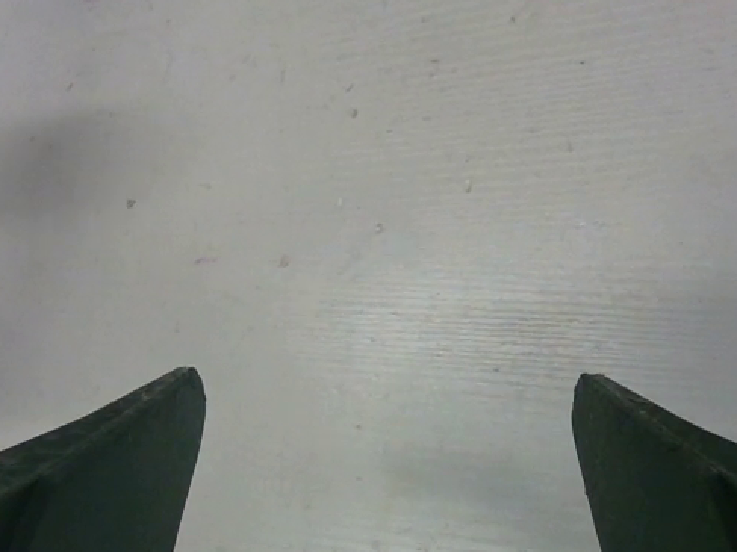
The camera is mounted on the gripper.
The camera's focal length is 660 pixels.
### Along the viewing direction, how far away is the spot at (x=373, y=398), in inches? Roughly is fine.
10 inches.

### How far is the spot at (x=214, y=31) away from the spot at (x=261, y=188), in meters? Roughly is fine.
0.09 meters.

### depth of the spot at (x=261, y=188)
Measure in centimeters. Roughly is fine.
29 centimeters.

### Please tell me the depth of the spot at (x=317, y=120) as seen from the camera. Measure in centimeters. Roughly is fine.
28 centimeters.

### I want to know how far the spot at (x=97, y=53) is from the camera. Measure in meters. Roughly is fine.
0.35 meters.

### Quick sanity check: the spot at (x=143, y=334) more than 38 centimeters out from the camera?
No.

